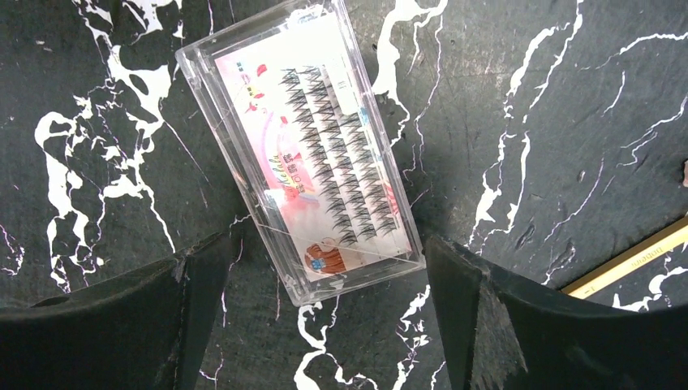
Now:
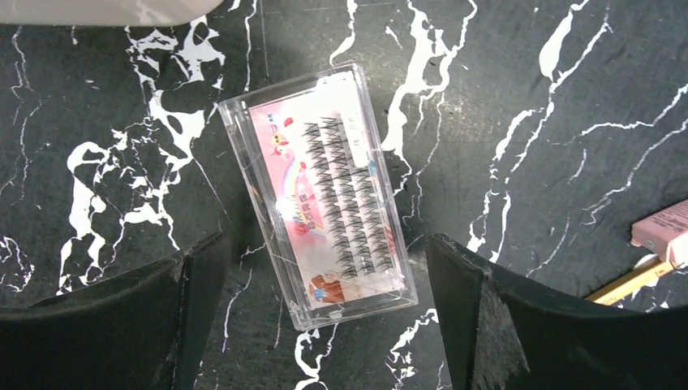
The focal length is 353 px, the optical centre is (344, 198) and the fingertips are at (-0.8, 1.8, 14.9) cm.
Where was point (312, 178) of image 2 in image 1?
[296, 134]
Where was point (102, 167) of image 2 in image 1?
[71, 139]
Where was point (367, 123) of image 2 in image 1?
[353, 62]
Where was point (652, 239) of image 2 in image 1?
out of view
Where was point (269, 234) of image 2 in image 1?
[254, 202]
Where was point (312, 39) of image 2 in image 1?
out of view
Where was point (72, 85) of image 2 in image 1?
[23, 49]
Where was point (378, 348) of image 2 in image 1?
[387, 317]
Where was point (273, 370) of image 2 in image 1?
[277, 343]
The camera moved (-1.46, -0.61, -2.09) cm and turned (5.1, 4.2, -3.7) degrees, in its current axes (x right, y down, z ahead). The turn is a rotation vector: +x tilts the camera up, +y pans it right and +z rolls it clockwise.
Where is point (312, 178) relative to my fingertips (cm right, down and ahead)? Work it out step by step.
Same point in image 1: (296, 134)
Lens distortion: small
Without the rotation = (296, 134) rotated by (-5.1, -4.2, 3.7) degrees = (273, 162)
Disparity in x = 273 - 312 = -39 px
Pixels from centre = 273 - 344 = -71 px
Depth = (focal length * move right - pixels from centre * move ahead) / disparity = (353 * (-1.46) - (-71) * (-2.09)) / (-39) = (-515.38 - 148.39) / (-39) = -663.77 / (-39) = 17.0 cm
Right of the camera = (x - centre x) * depth / focal length = (312 - 344) * 17.0 / 353 = -1.5 cm
Down from the camera = (y - centre y) * depth / focal length = (178 - 198) * 17.0 / 353 = -1.0 cm
From the fingertips = (right, down, depth) - fingertips = (-1.5, -1.0, 17.0) - (-0.8, 1.8, 14.9) = (-0.7, -2.8, 2.1) cm
Is that point where the fingertips would close? no
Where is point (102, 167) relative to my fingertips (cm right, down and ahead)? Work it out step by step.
Same point in image 1: (71, 139)
Lens distortion: small
Without the rotation = (71, 139) rotated by (-5.1, -4.2, 3.7) degrees = (35, 149)
Disparity in x = 35 - 102 = -67 px
Pixels from centre = 35 - 344 = -309 px
Depth = (focal length * move right - pixels from centre * move ahead) / disparity = (353 * (-1.46) - (-309) * (-2.09)) / (-67) = (-515.38 - 645.81) / (-67) = -1161.19 / (-67) = 17.3 cm
Right of the camera = (x - centre x) * depth / focal length = (102 - 344) * 17.3 / 353 = -11.9 cm
Down from the camera = (y - centre y) * depth / focal length = (167 - 198) * 17.3 / 353 = -1.5 cm
From the fingertips = (right, down, depth) - fingertips = (-11.9, -1.5, 17.3) - (-0.8, 1.8, 14.9) = (-11.1, -3.3, 2.4) cm
Is that point where the fingertips would close? no
